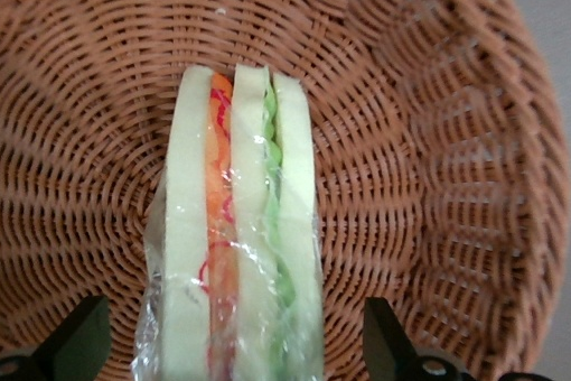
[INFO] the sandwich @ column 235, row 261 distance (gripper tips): 4 centimeters.
